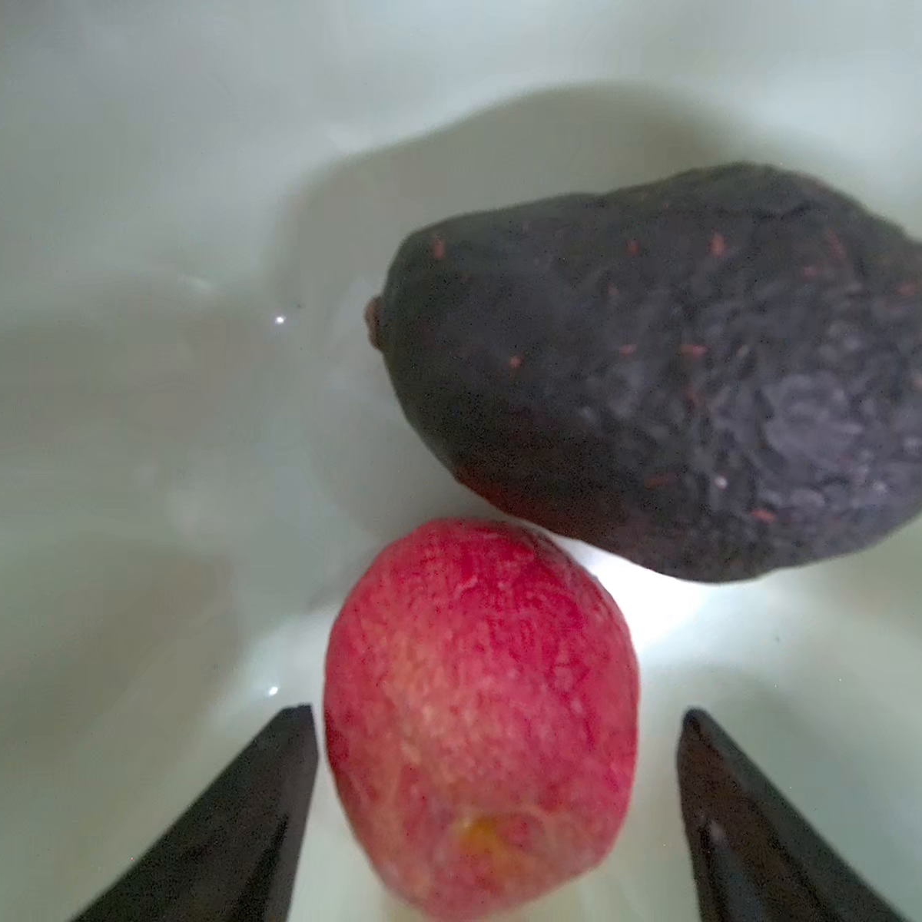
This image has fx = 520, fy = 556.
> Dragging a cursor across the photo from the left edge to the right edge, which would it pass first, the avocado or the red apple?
The red apple.
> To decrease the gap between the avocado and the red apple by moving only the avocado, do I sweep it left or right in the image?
Left.
